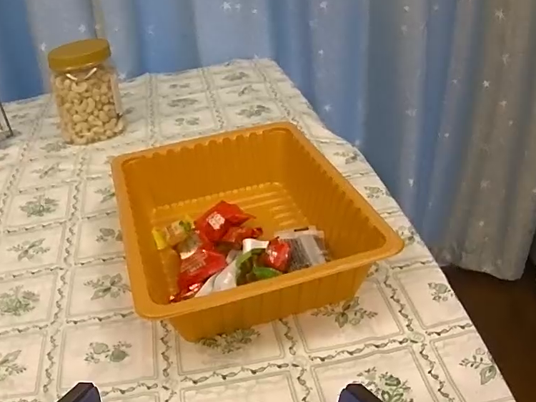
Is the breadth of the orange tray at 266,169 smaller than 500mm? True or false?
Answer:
True.
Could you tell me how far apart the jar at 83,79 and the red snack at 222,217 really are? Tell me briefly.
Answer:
The distance is about 348mm.
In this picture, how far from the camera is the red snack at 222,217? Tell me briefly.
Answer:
I'd say 530mm.
